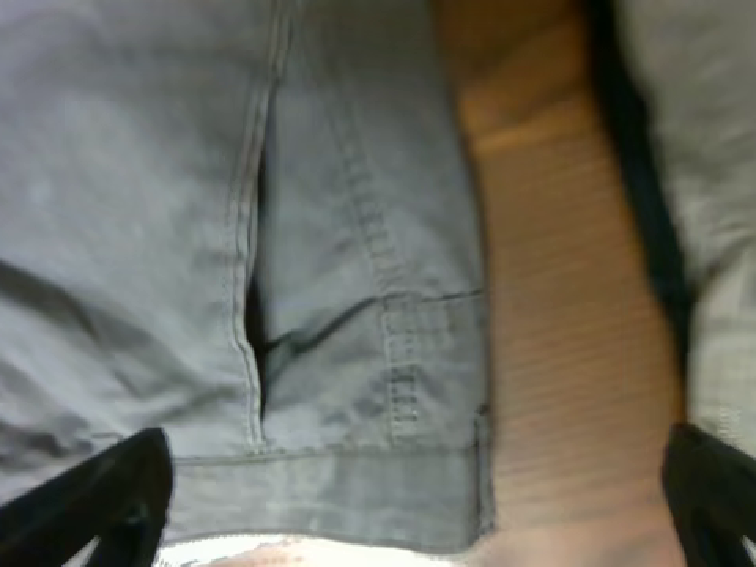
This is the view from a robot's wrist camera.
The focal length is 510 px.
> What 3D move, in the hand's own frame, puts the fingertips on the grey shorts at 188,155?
left 0.083 meters, up 0.036 meters, forward 0.117 meters
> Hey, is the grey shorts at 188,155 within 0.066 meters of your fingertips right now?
no
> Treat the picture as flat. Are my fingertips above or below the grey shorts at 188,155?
below
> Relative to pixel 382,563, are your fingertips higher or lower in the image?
higher
